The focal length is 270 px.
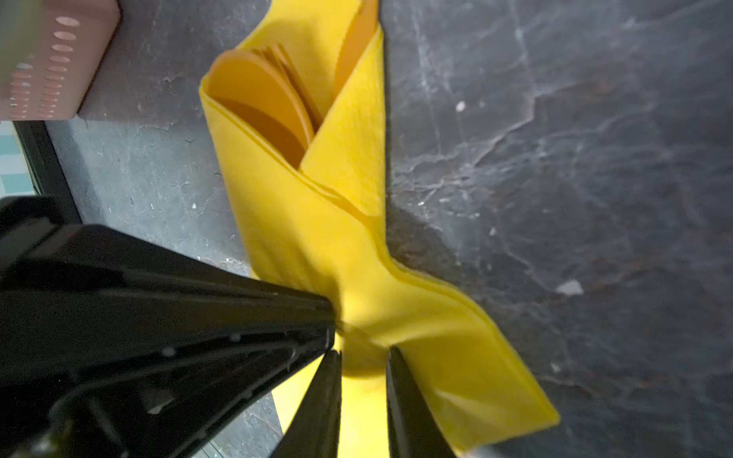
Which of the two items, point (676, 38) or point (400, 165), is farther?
point (400, 165)

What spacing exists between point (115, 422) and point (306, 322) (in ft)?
0.176

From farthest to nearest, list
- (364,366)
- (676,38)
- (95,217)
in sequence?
(95,217) > (364,366) > (676,38)

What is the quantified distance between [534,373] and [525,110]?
0.205ft

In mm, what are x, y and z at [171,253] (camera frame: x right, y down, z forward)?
(-62, 7, 84)

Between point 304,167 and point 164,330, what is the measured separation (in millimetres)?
53

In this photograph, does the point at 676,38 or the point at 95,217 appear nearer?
the point at 676,38

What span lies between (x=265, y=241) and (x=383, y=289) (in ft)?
0.153

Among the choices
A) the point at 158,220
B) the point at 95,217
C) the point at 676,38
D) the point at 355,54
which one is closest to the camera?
the point at 676,38

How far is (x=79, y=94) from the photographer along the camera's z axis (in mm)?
210

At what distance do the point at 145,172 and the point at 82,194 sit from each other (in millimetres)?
239

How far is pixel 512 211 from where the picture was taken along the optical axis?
64 mm

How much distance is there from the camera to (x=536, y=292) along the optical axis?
0.217 ft

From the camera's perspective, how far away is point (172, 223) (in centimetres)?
18.4

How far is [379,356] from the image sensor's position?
93 mm

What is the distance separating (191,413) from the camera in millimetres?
84

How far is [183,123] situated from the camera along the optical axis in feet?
0.466

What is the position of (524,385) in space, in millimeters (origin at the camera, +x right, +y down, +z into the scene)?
(42, 39, 73)

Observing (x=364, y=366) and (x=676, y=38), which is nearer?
(x=676, y=38)

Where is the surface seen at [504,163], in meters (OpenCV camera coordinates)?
(0.033, -0.015, 0.062)

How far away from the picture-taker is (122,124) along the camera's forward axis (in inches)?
7.64

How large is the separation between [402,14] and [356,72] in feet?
0.057

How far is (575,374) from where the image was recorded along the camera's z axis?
6.6 cm
